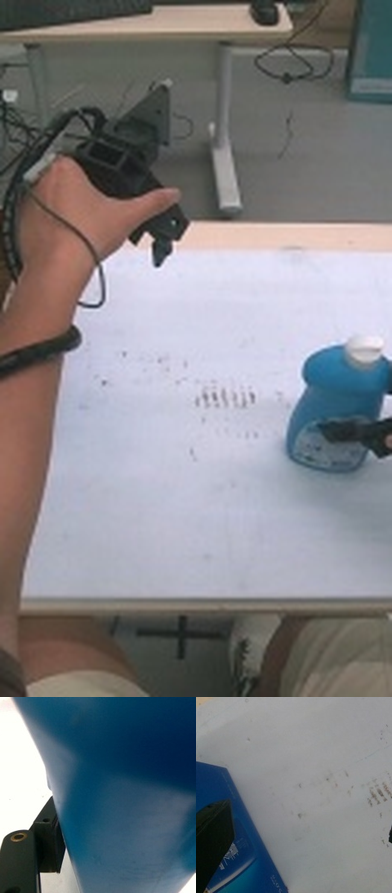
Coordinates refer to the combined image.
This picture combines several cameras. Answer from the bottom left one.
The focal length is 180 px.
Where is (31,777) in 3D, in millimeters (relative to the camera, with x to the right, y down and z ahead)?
(-89, -23, 235)

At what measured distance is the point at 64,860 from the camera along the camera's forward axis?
16.5 centimetres

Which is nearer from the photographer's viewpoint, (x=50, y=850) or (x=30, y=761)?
(x=50, y=850)

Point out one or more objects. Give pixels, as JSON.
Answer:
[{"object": "bottle", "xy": [152, 798]}]

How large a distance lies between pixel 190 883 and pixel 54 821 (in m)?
0.138

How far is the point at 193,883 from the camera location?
6.02 inches

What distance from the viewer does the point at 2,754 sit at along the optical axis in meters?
0.268

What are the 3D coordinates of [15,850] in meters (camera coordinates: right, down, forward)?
(-0.031, 0.021, 0.066)

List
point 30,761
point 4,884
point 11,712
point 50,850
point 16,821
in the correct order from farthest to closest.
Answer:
point 11,712, point 30,761, point 16,821, point 50,850, point 4,884

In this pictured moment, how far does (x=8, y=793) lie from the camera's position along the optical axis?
0.709 ft

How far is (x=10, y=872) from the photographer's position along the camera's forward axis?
0.056m

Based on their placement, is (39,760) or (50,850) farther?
(39,760)

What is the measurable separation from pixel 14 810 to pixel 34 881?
0.166 meters

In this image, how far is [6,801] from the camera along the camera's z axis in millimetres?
208

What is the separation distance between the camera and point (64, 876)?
155mm

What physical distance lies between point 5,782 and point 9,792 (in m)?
0.020

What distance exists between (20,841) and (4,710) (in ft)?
1.279

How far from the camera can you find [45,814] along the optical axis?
0.285 ft
